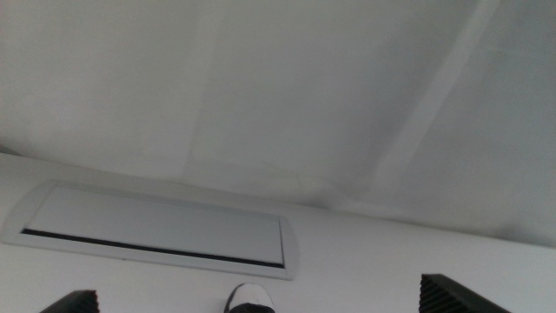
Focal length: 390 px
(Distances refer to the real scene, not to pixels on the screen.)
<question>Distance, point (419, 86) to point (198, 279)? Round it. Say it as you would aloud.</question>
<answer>Thirty-seven centimetres.</answer>
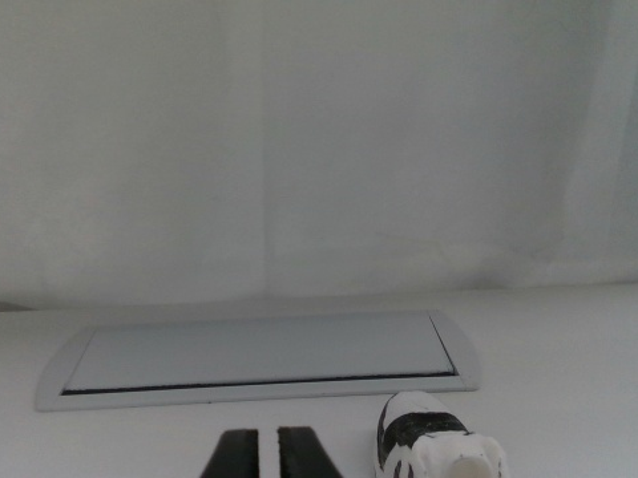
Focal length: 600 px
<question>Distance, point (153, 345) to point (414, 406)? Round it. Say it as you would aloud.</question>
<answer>Twenty-four centimetres.</answer>
